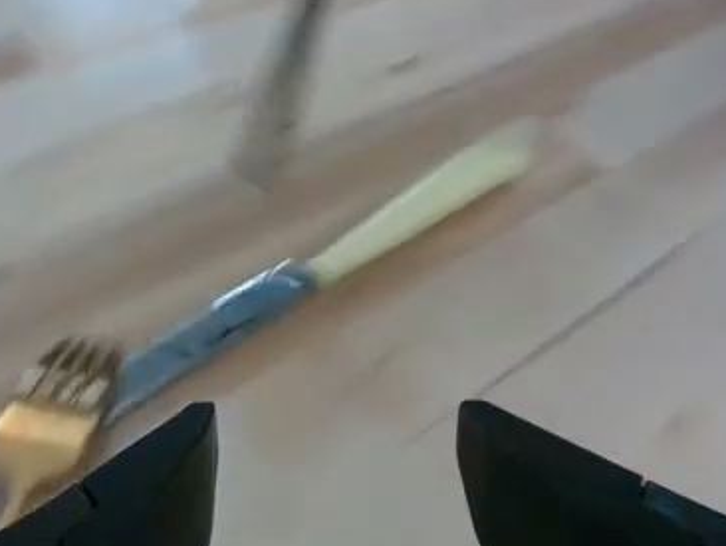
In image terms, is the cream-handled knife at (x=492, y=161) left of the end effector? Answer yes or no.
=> No
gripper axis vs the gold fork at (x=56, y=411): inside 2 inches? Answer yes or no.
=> No
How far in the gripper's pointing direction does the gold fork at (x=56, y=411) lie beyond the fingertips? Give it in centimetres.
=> 6.4 centimetres
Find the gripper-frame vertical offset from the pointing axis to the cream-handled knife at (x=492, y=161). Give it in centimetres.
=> Up by 2.5 centimetres
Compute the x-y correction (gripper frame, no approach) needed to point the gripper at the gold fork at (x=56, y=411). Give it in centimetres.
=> Left by 7.3 centimetres; down by 3.1 centimetres
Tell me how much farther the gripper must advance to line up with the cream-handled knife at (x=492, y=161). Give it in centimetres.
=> 18.5 centimetres
